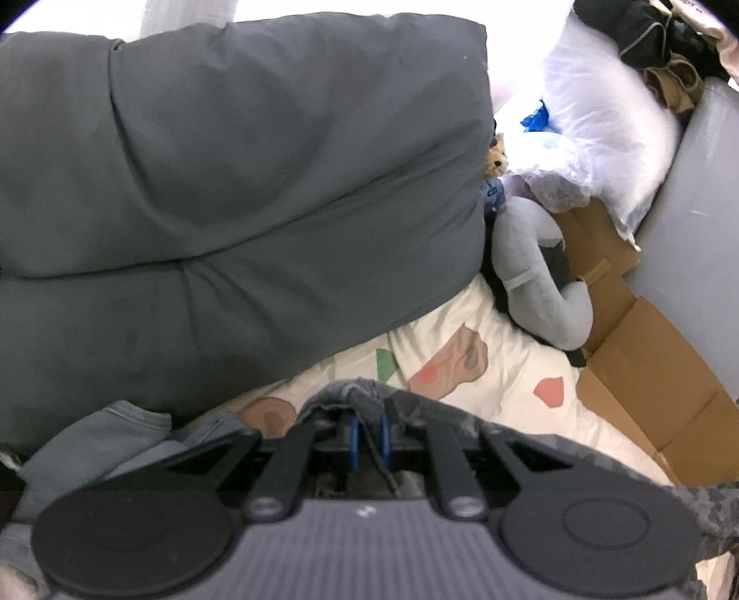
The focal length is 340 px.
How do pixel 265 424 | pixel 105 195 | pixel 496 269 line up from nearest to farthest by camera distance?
pixel 105 195, pixel 265 424, pixel 496 269

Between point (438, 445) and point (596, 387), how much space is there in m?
0.707

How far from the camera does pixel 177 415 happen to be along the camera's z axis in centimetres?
31.1

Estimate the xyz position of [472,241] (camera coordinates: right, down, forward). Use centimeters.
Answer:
(16.1, -12.0, 49.8)

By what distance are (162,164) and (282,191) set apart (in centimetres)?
11.7

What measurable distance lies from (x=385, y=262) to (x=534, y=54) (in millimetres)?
480

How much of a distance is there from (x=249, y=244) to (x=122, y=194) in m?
0.132

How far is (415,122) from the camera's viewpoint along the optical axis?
335 millimetres

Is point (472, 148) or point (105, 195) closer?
point (105, 195)

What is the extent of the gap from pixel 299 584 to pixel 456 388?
44.7cm

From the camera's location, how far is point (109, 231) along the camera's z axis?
0.665 ft

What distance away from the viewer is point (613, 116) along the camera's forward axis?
1.378 feet

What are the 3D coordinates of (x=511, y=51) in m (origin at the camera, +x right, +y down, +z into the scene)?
(0.243, -0.450, 0.404)

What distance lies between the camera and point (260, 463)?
3.27 inches

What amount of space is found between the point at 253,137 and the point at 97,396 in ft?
0.886

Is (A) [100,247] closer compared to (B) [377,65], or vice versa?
(A) [100,247]

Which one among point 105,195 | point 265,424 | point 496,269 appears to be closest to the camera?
point 105,195

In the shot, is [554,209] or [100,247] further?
[554,209]

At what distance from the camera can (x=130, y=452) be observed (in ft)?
0.798

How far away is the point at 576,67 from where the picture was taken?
1.390 ft

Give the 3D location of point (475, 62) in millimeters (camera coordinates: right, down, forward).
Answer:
(150, -355, 355)

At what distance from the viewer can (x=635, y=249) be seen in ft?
1.686

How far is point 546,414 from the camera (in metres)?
0.450
